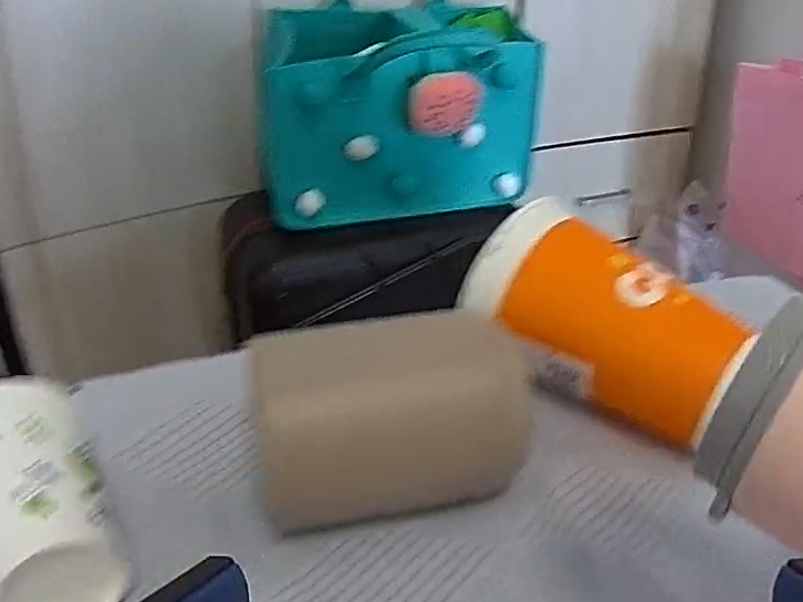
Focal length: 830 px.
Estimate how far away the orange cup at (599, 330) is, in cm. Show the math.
Physical size ≈ 7.2 cm
Endpoints: (560, 391), (646, 260)
Size in pixels = √((646 − 560)² + (391 − 260)²) = 157 px
Depth = focal length × physical size ÷ size in pixels = 830 × 7.2 ÷ 157 = 38.1 cm
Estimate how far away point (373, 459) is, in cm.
29.7
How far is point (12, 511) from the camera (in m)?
0.24
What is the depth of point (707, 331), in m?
0.35
